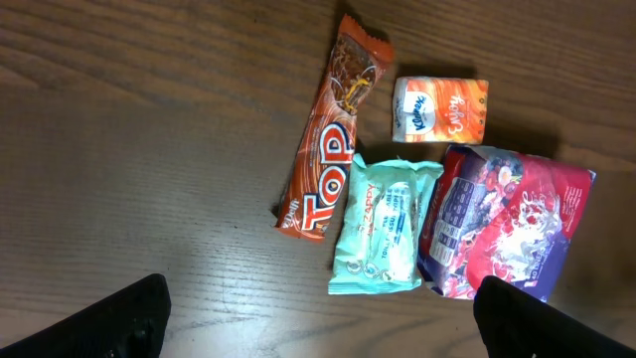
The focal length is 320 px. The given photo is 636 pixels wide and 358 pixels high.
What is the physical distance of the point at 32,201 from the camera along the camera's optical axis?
9.37 inches

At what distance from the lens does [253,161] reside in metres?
0.264

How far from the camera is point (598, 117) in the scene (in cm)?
32.1

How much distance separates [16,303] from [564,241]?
0.454 meters

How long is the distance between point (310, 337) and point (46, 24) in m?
0.330

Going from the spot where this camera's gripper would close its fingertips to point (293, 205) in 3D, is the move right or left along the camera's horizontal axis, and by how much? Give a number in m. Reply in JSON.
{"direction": "left", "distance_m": 0.020}

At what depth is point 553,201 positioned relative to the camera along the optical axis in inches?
10.11

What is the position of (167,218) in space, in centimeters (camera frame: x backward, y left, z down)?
(-26.1, 12.4, 3.1)

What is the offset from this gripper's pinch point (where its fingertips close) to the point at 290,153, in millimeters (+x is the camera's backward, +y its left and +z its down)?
(-173, 23, -55)

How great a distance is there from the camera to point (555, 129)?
0.315m

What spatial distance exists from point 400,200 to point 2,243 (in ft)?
1.004

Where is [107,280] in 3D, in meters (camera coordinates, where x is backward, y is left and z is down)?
(-0.264, 0.175, 0.083)

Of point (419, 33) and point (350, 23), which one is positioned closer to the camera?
point (350, 23)

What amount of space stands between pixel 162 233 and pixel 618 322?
1.787 ft

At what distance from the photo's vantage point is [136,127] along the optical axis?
24.0cm

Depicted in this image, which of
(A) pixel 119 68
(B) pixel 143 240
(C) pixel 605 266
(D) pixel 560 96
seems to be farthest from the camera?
(C) pixel 605 266

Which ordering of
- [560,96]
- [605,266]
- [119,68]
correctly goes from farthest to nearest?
1. [605,266]
2. [560,96]
3. [119,68]

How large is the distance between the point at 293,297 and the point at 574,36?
0.355 metres

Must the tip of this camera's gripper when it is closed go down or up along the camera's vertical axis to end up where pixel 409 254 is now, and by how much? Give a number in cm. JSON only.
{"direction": "down", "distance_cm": 2.9}

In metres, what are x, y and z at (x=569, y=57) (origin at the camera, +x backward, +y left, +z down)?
(-0.297, -0.233, -0.114)

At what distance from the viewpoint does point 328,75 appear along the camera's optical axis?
9.78 inches

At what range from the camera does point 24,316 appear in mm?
257

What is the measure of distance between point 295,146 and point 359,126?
0.186 ft

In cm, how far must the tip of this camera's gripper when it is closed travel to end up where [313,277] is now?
21.5

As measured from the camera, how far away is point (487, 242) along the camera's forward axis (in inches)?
10.14

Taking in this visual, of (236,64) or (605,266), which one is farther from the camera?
(605,266)

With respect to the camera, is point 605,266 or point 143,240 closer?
point 143,240
